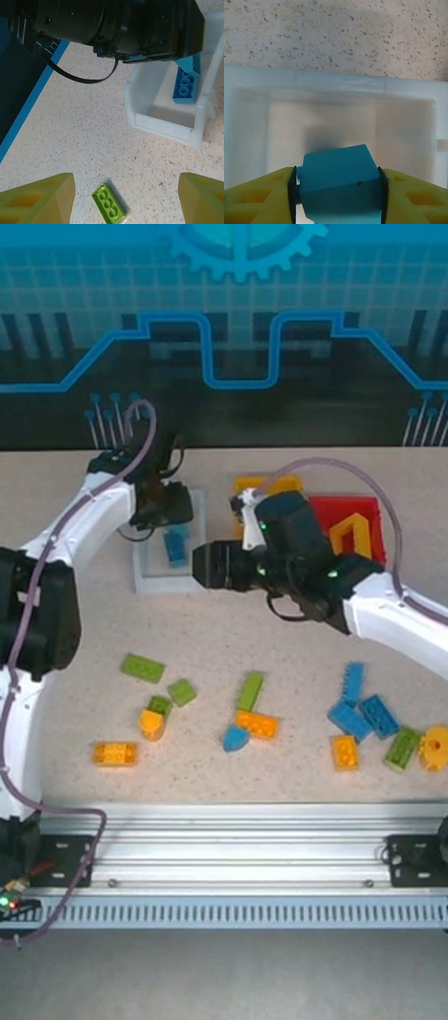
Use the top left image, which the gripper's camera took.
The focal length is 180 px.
**Is it the blue studded brick located at x=186, y=87 or pixel x=30, y=201 that's closer to the camera?**
Pixel x=30, y=201

**Roughly how far is pixel x=88, y=129 from pixel x=25, y=113 in the actual scene? [millimetres]**
290 mm

**What is the distance between the camera and pixel x=170, y=73? [millimetres]**
333 mm

**Based on this photo, what's the distance between the blue studded brick located at x=186, y=87 and the green lego located at x=108, y=207? [millimetres]**
226 mm

**Figure out whether pixel x=88, y=129 or the green lego located at x=108, y=207 is nearer the camera.**
The green lego located at x=108, y=207

